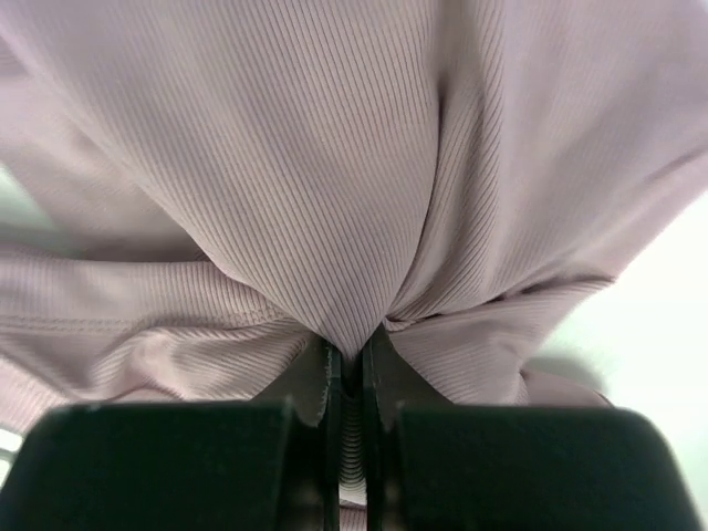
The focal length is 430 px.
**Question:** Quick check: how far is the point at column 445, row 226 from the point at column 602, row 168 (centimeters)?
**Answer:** 5.3

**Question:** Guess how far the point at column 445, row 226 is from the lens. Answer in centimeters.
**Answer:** 12.9

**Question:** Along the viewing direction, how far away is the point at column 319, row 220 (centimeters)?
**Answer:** 11.7

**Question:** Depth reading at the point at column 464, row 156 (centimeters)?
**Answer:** 12.1

